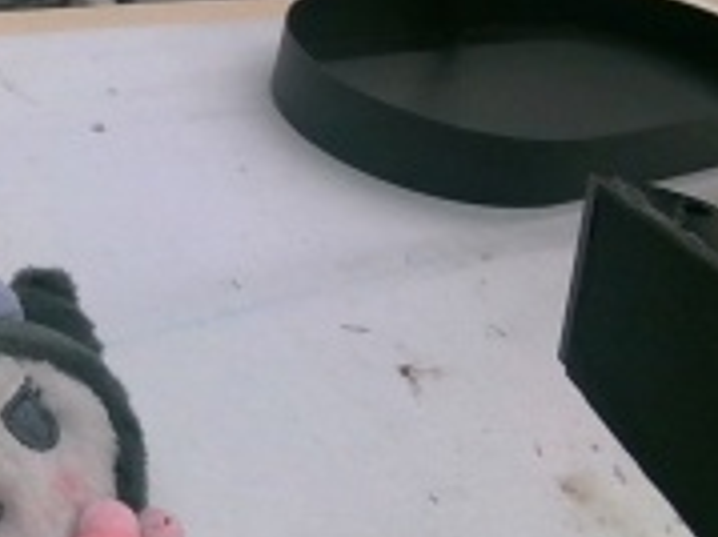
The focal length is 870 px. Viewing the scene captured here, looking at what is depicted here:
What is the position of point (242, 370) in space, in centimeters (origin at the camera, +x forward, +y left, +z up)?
(23.4, 3.2, -2.7)

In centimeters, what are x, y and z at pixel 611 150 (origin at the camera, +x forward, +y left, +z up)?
(35.9, -9.4, 4.6)

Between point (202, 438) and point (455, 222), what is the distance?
155 mm

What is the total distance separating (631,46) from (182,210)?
354 millimetres

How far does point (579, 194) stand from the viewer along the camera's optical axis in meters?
0.367

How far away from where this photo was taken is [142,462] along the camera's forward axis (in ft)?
0.486

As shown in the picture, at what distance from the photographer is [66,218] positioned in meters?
0.268

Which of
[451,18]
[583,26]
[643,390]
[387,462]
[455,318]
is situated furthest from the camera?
[583,26]

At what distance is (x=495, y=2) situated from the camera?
500 millimetres

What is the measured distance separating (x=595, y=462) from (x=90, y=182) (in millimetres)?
177

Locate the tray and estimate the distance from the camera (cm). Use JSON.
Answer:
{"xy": [451, 154], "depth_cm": 33.1}

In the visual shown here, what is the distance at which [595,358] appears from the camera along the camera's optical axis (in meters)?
0.107

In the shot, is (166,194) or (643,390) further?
(166,194)

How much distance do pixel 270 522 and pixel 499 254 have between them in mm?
157

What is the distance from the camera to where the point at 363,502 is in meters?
0.209

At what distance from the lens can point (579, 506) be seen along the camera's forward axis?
0.755 feet

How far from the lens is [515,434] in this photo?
0.245 m
